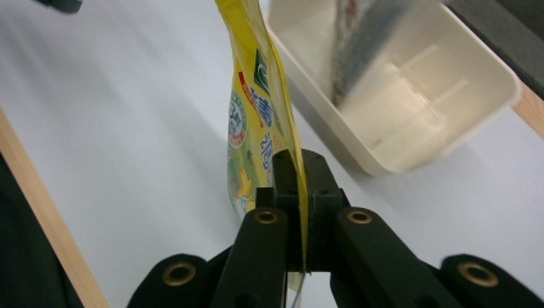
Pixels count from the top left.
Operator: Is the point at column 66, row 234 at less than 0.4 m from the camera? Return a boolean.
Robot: True
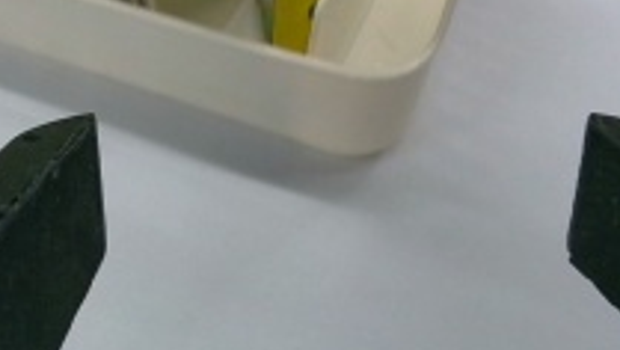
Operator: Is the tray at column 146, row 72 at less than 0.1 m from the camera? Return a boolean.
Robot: False
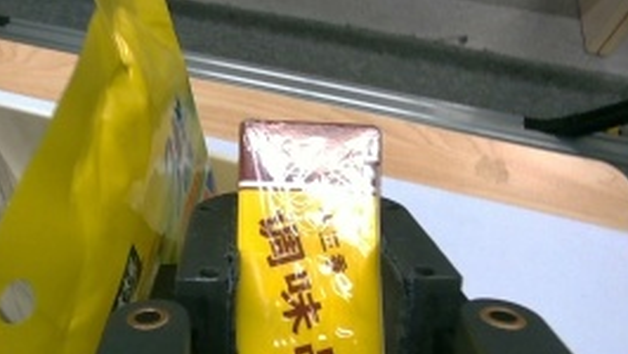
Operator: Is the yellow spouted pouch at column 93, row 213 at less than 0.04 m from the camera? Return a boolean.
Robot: False
